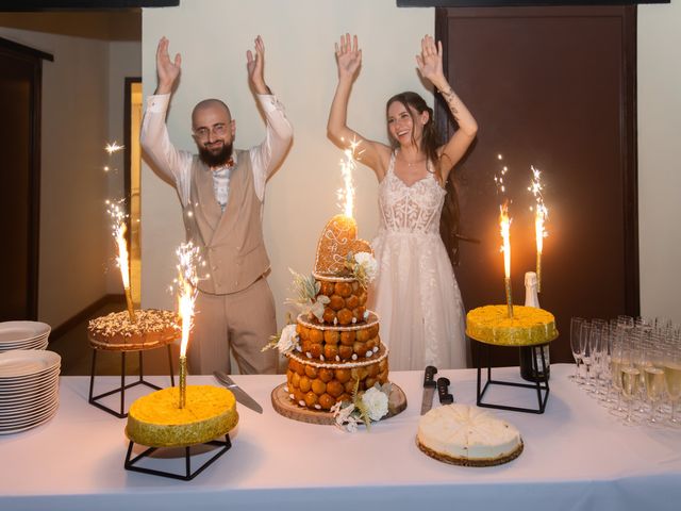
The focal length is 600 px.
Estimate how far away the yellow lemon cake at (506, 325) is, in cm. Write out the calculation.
Endpoints: (465, 324), (556, 327)
Actual size ≈ 26.3 cm
Size in pixels = √((556 − 465)² + (327 − 324)²) = 91 px
Depth = focal length × actual size / size in pixels = 600 × 26.3 / 91 = 173.4 cm
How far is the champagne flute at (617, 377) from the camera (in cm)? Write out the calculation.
Endpoints: (616, 337), (617, 408)
Actual size ≈ 19.8 cm
Size in pixels = √((617 − 616)² + (408 − 337)²) = 71 px
Depth = focal length × actual size / size in pixels = 600 × 19.8 / 71 = 167.3 cm
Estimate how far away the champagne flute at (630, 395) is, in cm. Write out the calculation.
Endpoints: (630, 365), (630, 418)
Actual size ≈ 14.2 cm
Size in pixels = 418 − 365 = 53 px
Depth = focal length × actual size / size in pixels = 600 × 14.2 / 53 = 160.8 cm
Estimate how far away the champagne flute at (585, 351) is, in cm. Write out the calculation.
Endpoints: (587, 320), (584, 377)
Actual size ≈ 17.5 cm
Size in pixels = √((587 − 584)² + (377 − 320)²) = 57 px
Depth = focal length × actual size / size in pixels = 600 × 17.5 / 57 = 184.2 cm
